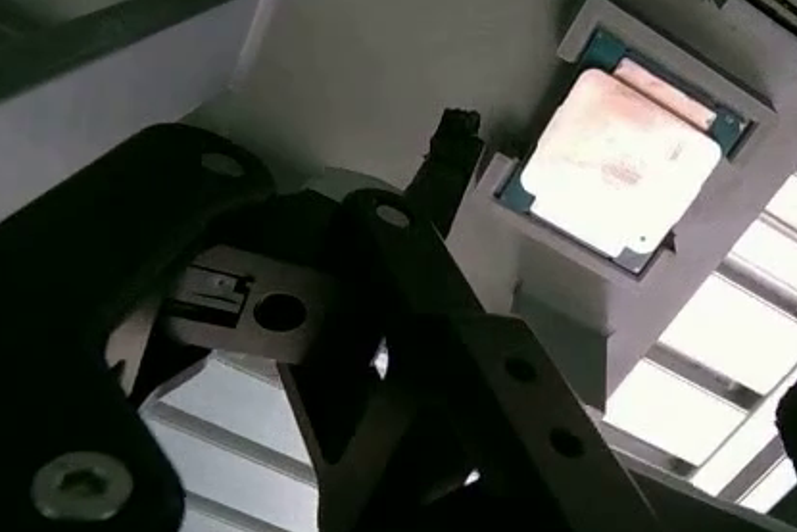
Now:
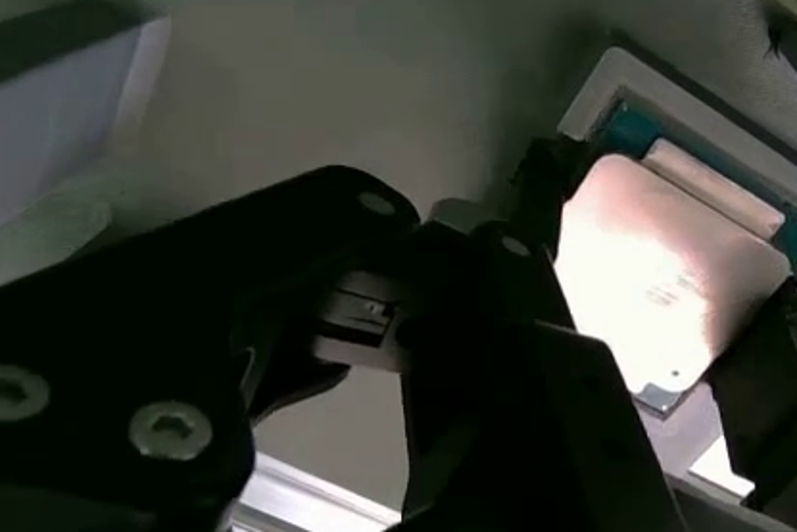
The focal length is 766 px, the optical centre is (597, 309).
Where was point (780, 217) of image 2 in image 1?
[712, 115]
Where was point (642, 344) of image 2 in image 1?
[616, 216]
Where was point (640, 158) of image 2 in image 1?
[611, 71]
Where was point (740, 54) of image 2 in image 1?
[682, 1]
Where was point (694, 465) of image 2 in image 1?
[663, 336]
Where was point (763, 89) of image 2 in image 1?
[700, 26]
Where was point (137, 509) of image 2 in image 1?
on the gripper
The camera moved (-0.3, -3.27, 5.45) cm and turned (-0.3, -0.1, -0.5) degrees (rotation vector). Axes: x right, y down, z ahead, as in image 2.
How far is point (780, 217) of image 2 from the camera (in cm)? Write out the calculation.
Match in image 1: (712, 115)
Lens distortion: small
Without the rotation = (712, 115) rotated by (0.3, 0.1, 0.5) degrees = (715, 112)
Shift in y = 112 − 217 = -105 px
Pixels from centre = 112 − 309 = -197 px
Depth = (focal length × move down − pixels from centre × move ahead) ÷ shift = (766 × (-3.27) − (-197) × 5.45) ÷ (-105) = (-2504.82 − (-1073.65)) ÷ (-105) = -1431.17 ÷ (-105) = 13.6 cm
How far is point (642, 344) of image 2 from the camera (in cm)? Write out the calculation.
Match in image 1: (616, 216)
Lens distortion: small
Without the rotation = (616, 216) rotated by (0.3, 0.1, 0.5) degrees = (618, 212)
Shift in y = 212 − 344 = -132 px
Pixels from centre = 212 − 309 = -97 px
Depth = (focal length × move down − pixels from centre × move ahead) ÷ shift = (766 × (-3.27) − (-97) × 5.45) ÷ (-132) = (-2504.82 − (-528.65)) ÷ (-132) = -1976.17 ÷ (-132) = 15.0 cm
